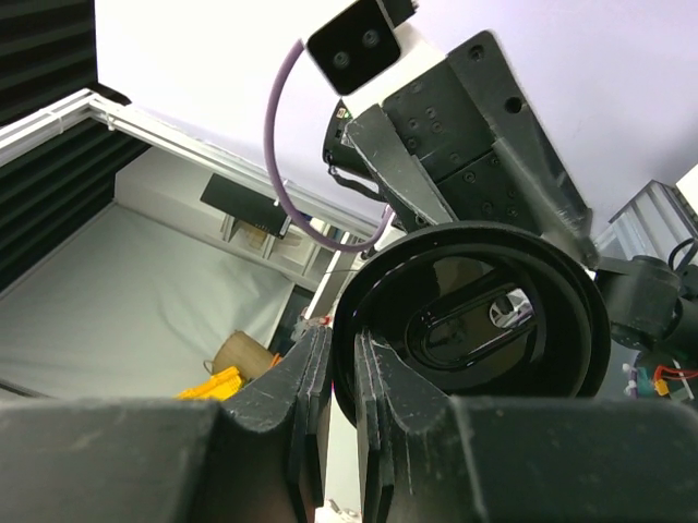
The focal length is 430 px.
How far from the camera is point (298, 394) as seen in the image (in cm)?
8.2

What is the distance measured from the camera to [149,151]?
3.403m

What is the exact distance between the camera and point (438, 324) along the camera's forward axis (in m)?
0.148

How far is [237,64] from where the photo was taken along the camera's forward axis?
66.2 centimetres

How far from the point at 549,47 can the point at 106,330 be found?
9.975ft

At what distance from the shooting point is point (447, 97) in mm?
213

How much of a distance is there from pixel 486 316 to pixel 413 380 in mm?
69

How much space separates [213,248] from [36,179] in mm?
1240

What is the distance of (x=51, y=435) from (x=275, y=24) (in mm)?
681

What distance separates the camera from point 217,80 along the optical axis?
68.7 centimetres

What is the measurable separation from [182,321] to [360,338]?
313.5 cm

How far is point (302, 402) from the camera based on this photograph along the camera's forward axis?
0.079 metres

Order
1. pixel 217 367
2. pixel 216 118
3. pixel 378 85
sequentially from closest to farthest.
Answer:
pixel 378 85, pixel 216 118, pixel 217 367

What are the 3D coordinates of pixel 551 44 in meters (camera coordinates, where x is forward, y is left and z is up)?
(0.582, -0.280, 0.296)

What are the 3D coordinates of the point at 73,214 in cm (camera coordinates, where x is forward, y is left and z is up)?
(306.1, 196.6, 33.1)

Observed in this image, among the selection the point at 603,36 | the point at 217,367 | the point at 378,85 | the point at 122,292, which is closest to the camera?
the point at 378,85

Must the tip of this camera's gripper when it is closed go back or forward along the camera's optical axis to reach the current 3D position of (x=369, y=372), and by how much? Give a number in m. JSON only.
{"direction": "back", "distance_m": 0.049}

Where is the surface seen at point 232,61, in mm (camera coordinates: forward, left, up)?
(661, 176, 308)

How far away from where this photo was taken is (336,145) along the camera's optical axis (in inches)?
11.88

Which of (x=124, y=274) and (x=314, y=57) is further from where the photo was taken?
(x=124, y=274)

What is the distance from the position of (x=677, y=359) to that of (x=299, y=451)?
1.788 feet

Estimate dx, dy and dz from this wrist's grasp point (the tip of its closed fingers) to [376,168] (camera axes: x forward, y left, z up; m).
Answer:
(0.057, -0.017, 0.063)

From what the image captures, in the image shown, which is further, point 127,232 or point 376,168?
point 127,232

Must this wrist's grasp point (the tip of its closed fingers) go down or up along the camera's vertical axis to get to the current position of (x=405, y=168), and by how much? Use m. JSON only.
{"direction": "up", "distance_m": 0.061}

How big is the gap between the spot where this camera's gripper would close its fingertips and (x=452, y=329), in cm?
4.0

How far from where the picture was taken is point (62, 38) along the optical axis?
209.6cm
